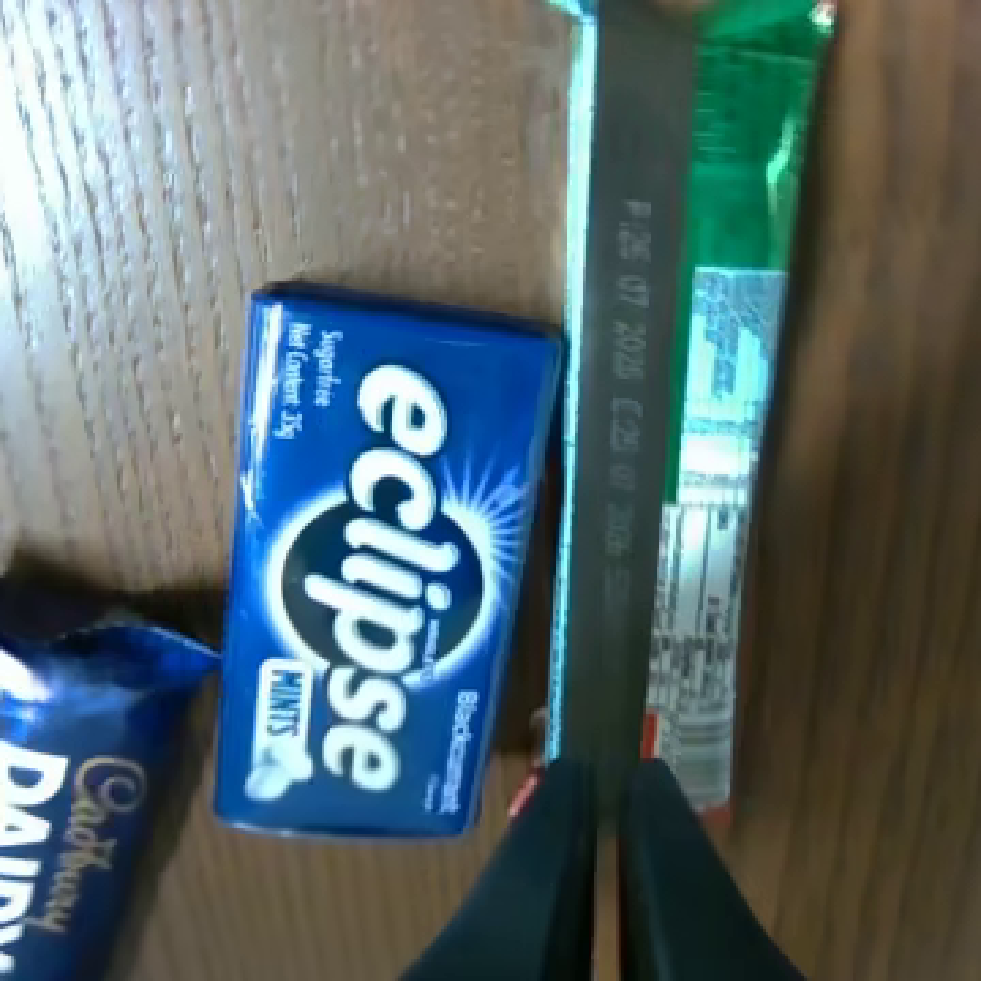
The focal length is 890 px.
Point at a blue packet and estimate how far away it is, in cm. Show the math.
Position in the image: (396, 391)
Edge pixels: (232, 553), (517, 580)
Size in pixels = sqrt((517 - 232)**2 + (580 - 553)**2) = 286 px
True size ~ 3.8 cm
Distance = focal length * true size / size in pixels = 890 * 3.8 / 286 = 11.8 cm
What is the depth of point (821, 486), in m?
0.154
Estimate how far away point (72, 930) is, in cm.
13.9
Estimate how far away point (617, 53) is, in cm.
10.7
